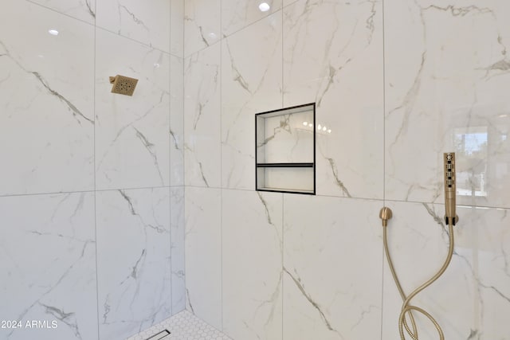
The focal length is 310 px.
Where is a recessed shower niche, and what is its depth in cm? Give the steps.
Position in the image: (286, 150)
Edges: (284, 192), (288, 107)
Size in pixels = sqrt((288 - 284)^2 + (192 - 107)^2) = 85 px
Physical size: about 38.5 cm
Depth = focal length * physical size / size in pixels = 310 * 38.5 / 85 = 140.4 cm
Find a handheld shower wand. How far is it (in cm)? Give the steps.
Position in the image: (449, 189)
Edges: (449, 152), (453, 224)
Size in pixels = sqrt((453 - 449)^2 + (224 - 152)^2) = 72 px
Physical size: about 21.3 cm
Depth = focal length * physical size / size in pixels = 310 * 21.3 / 72 = 91.7 cm
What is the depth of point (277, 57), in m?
1.368
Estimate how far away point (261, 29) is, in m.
1.425
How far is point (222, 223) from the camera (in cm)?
161.0
